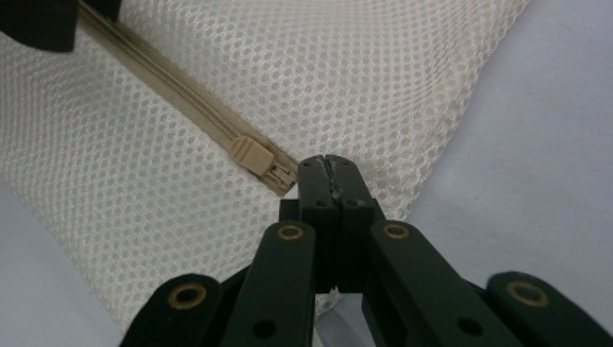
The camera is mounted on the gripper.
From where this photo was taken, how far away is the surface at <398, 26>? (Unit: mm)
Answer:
About 122 mm.
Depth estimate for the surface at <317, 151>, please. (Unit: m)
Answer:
It's 0.104 m away.
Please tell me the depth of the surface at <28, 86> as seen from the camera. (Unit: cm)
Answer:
Its depth is about 13.9 cm.
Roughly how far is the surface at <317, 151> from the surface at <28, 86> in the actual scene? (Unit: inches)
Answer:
I'd say 5.3 in.
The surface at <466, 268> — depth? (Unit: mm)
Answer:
About 97 mm.
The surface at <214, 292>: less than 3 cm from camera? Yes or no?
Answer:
no
